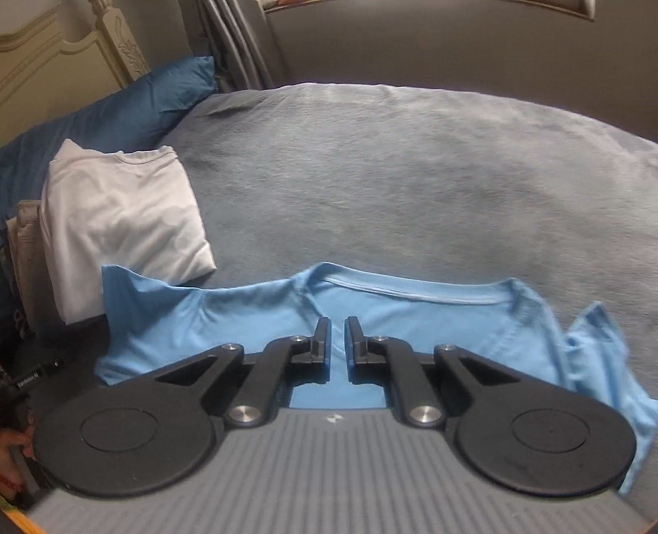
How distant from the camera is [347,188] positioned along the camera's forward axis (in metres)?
0.383

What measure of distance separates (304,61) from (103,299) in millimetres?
1310

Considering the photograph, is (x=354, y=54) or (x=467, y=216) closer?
(x=467, y=216)

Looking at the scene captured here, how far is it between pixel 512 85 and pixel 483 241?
100.3cm

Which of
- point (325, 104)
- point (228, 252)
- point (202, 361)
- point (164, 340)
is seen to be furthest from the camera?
point (325, 104)

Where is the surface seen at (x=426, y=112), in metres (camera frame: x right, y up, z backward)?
(0.151, 0.241, -0.454)

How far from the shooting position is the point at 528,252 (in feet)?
0.880

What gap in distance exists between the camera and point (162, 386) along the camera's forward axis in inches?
2.40

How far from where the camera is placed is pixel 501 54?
2.664 ft

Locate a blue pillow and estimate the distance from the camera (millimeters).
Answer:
[123,119], 605 millimeters

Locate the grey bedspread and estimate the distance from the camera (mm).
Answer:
(411, 173), 373 mm

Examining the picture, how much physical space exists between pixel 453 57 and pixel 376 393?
1180mm

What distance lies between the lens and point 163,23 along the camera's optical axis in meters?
0.862

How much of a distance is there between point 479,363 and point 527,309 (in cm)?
21.2

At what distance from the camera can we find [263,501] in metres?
0.036

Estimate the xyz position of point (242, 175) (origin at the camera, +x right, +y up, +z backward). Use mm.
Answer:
(-148, 132, -463)

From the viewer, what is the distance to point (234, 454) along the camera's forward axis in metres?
0.045

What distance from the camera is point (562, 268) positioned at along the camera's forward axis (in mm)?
247

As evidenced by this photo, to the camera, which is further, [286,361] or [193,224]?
[193,224]

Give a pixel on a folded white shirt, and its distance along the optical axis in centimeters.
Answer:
[119, 222], 33.7 centimeters
